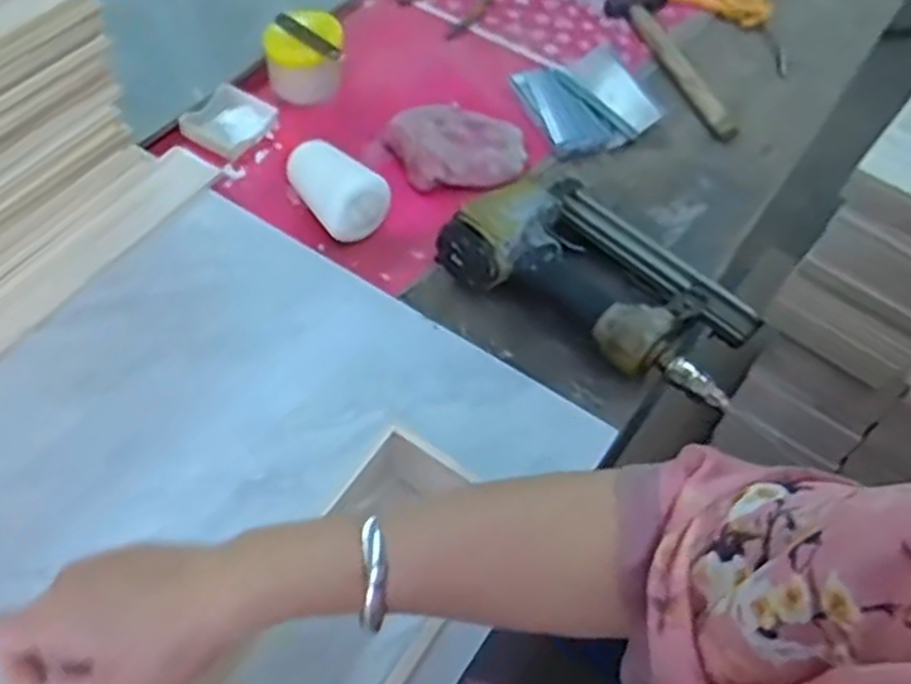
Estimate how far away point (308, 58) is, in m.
0.794
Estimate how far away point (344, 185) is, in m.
0.696
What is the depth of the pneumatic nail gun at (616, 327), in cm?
65.8
